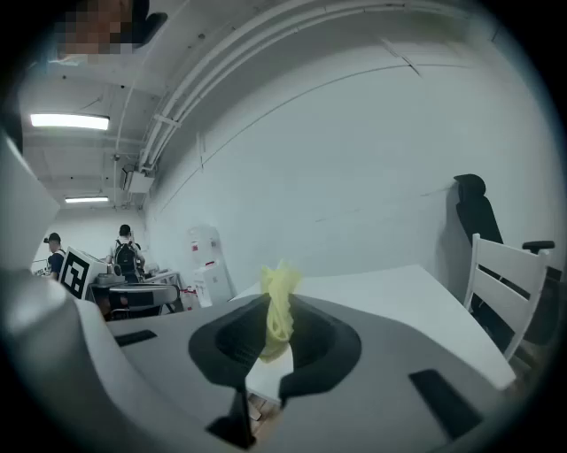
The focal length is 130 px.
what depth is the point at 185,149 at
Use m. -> About 1.773 m from the camera.
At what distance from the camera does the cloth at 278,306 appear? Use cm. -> Its depth is about 9.1 cm.
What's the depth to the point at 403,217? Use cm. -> Close to 65.3 cm.
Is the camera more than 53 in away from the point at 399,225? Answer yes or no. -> No.
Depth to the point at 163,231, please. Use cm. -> Approximately 250.5 cm.
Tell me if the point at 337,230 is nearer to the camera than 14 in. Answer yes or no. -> No.
